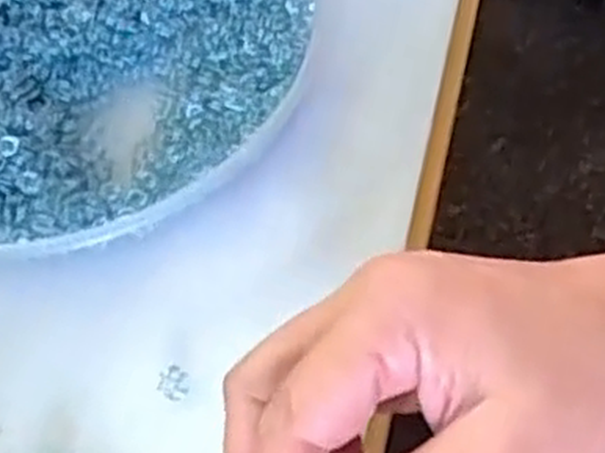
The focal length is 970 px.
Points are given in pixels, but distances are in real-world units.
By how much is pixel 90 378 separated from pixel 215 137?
115mm

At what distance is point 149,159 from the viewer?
1.438 ft

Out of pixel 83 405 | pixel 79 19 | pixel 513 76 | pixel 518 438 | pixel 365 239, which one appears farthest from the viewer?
pixel 513 76

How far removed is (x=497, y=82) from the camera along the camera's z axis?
112.9cm

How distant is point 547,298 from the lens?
0.24 meters

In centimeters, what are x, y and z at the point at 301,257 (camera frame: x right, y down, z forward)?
(0.0, 1.3, 41.7)

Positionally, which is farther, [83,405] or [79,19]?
[79,19]

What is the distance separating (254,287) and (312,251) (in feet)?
0.10

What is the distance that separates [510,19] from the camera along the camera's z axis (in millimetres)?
1174

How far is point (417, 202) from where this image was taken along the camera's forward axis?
0.45 metres

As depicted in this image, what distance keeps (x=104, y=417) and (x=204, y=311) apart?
0.06 m

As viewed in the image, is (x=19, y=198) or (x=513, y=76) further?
(x=513, y=76)

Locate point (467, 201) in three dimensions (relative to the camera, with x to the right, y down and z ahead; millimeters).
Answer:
(185, -28, 1069)

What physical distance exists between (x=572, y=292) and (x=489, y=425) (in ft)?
0.14

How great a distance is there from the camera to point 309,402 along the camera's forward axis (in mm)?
243

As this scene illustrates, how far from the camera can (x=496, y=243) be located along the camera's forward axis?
1.06 m

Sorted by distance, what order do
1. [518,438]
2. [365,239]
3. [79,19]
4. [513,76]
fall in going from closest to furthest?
[518,438] → [365,239] → [79,19] → [513,76]

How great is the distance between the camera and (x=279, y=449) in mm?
242

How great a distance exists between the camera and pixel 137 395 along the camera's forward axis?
38.5 centimetres

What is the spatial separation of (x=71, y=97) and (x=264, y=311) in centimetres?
14.4

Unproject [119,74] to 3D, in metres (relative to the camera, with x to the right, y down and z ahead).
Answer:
(-0.086, -0.072, 0.469)

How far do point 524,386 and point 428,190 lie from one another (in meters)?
0.23
